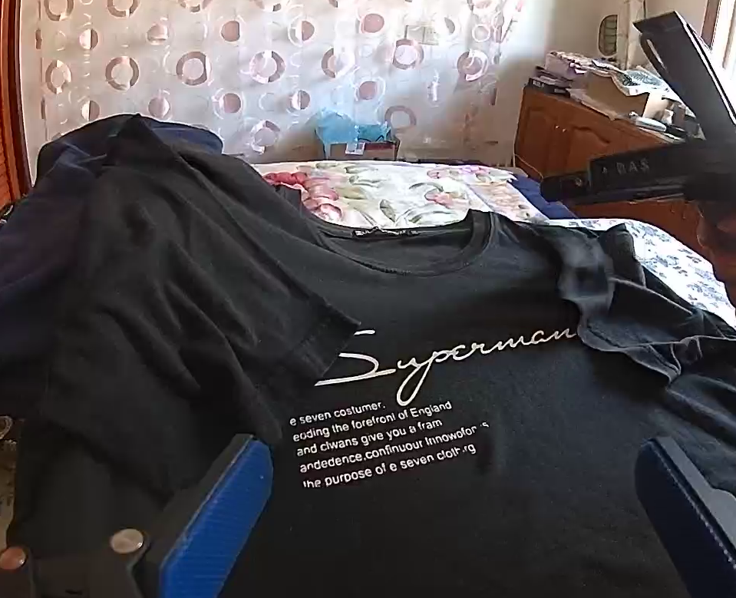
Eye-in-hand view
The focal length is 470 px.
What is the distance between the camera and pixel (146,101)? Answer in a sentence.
The camera is separated from pixel (146,101) by 1731mm.
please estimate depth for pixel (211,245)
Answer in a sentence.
The range from the camera to pixel (211,245) is 269mm.
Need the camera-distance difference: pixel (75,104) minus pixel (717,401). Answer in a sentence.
The additional distance from the camera to pixel (75,104), beyond pixel (717,401), is 1382mm.
